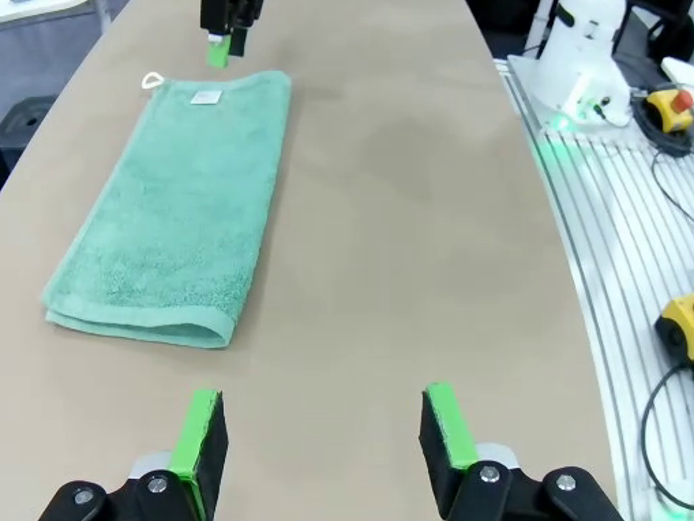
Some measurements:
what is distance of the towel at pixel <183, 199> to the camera Around 0.457 meters.
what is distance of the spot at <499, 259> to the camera Around 0.438 meters.
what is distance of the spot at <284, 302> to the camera Around 0.398 meters.
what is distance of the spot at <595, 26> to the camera Around 0.683 meters.
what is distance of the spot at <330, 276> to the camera Around 0.416 meters.
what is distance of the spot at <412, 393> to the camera Around 0.357 meters.
